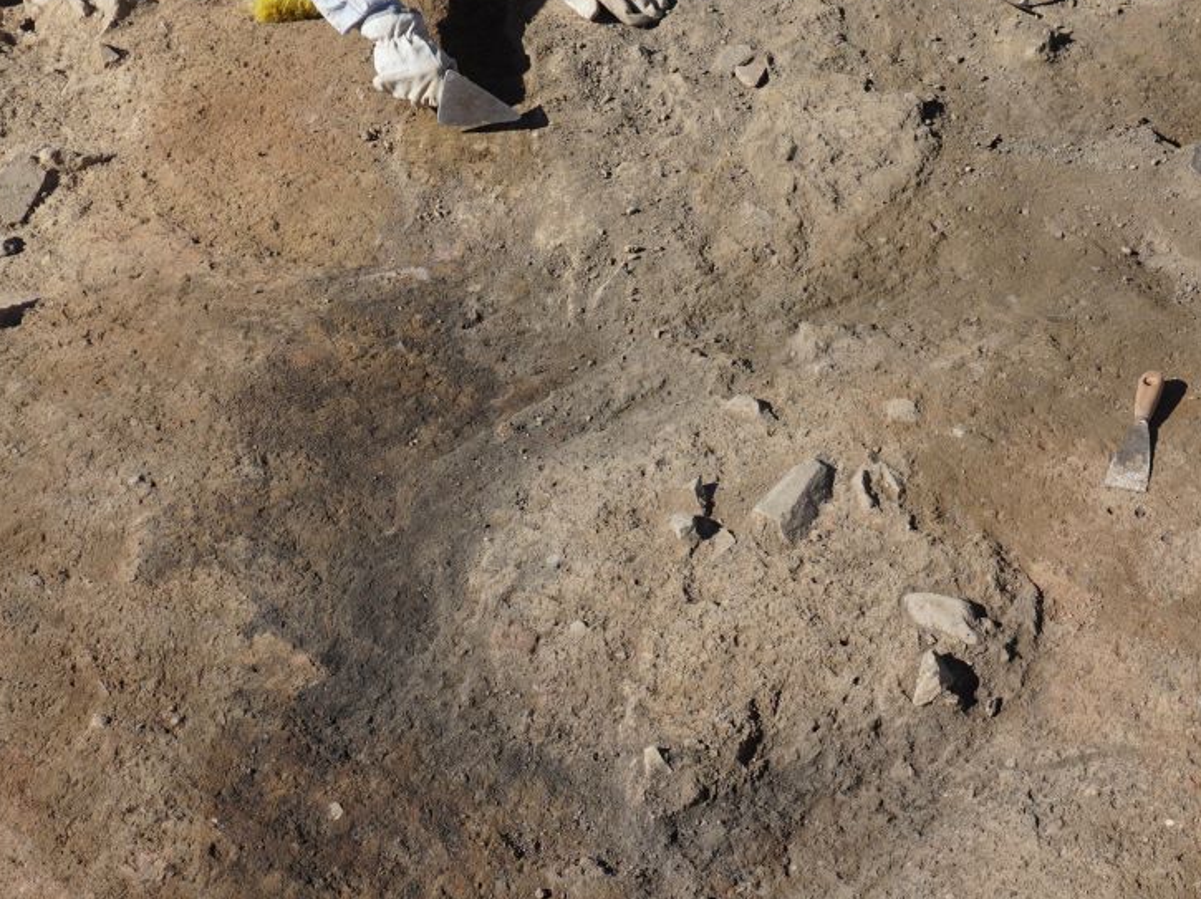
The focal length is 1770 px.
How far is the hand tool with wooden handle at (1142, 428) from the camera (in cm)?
356.2
